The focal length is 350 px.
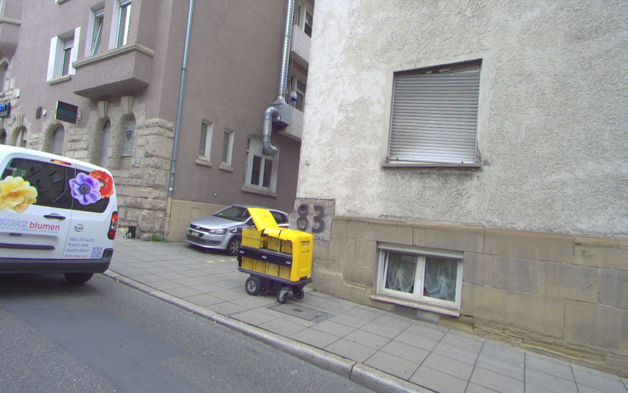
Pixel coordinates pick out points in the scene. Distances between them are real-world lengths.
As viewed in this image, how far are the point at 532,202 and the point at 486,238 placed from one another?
800 millimetres

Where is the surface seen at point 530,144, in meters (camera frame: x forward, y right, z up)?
(5.15, 3.19, 0.73)

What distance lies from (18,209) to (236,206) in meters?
8.29

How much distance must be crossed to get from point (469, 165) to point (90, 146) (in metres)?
12.1

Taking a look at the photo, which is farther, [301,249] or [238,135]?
[238,135]

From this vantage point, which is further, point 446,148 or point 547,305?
point 446,148

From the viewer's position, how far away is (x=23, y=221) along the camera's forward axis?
166 inches

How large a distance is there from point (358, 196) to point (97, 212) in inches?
168

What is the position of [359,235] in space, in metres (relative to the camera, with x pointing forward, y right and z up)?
(6.35, 0.83, -0.68)

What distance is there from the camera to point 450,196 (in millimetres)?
5659

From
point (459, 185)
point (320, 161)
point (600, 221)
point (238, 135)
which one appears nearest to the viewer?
point (600, 221)

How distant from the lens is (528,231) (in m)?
5.07

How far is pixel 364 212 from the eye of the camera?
643 centimetres

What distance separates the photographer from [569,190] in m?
4.86

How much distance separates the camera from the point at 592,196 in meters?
4.74

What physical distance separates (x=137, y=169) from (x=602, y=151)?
35.1 ft

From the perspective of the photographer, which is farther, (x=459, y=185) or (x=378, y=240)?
(x=378, y=240)

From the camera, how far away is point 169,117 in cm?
1031

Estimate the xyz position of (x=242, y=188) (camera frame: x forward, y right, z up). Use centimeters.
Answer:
(1300, -264, 27)

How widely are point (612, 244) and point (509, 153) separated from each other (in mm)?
1724

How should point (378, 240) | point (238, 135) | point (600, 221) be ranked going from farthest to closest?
point (238, 135) → point (378, 240) → point (600, 221)

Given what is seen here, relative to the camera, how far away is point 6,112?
16.1 meters

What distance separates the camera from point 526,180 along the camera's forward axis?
16.9ft
